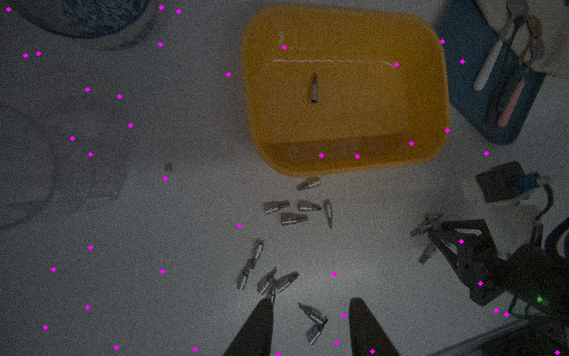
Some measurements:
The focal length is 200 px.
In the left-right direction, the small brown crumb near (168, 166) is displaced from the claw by 150 millimeters to the left.
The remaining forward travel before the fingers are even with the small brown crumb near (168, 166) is 160 millimeters.
